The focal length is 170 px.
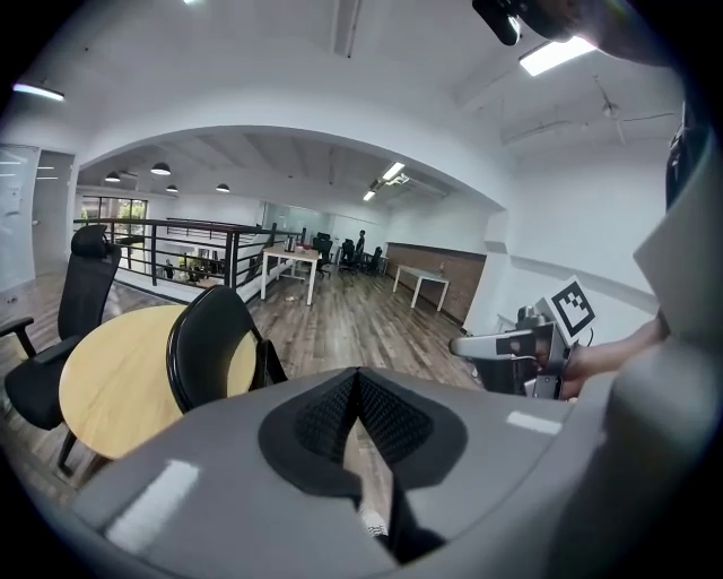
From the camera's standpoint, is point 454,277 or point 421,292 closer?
point 454,277

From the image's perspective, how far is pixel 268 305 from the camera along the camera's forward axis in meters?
2.207

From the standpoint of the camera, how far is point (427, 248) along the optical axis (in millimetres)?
4425

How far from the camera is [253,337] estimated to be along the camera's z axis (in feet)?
1.704

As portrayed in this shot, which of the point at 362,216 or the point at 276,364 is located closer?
the point at 276,364

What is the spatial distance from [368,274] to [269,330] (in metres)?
4.820

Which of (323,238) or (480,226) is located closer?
(480,226)

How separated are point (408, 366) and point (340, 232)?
5044 millimetres

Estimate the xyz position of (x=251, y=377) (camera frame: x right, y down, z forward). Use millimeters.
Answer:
(-264, 231, 357)

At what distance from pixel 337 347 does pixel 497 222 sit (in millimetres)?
2909

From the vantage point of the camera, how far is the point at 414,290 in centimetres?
492.0

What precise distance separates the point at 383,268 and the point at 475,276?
4001 mm

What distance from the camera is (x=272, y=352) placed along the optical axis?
600 mm

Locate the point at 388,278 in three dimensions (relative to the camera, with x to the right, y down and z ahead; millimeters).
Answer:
(1185, -251, 6350)

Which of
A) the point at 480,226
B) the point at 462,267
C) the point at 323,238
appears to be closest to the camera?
the point at 480,226

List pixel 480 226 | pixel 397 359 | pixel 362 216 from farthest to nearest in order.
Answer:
pixel 362 216 → pixel 480 226 → pixel 397 359

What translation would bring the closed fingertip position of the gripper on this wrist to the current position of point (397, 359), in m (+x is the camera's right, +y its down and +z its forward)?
(0.422, 0.732, 1.591)

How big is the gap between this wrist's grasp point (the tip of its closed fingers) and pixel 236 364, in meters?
0.436

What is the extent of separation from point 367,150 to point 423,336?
2520 mm

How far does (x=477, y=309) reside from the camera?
2.490m

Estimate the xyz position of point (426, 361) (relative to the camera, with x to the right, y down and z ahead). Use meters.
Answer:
(0.783, 0.854, 1.738)

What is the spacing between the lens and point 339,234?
5.736 m

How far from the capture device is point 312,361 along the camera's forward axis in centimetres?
140.9

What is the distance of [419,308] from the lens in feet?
11.886

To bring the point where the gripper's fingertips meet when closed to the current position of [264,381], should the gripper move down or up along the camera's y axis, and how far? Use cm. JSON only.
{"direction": "down", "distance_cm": 19.8}

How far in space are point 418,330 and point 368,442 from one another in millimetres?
1913

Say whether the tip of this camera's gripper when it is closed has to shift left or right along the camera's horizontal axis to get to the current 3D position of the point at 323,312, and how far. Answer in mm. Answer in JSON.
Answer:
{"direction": "left", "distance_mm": 488}
